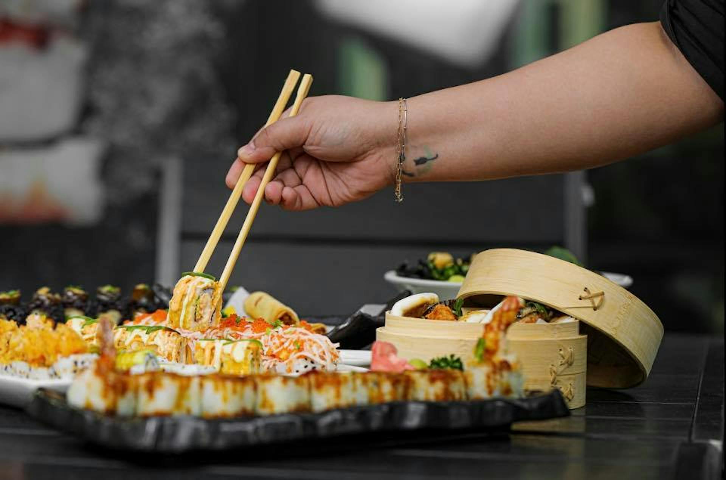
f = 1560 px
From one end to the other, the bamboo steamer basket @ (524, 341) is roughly 144 mm.
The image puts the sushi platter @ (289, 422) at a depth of 907 mm.
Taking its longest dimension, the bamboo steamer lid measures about 146 mm.
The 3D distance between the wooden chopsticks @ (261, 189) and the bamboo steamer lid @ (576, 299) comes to 305 mm.
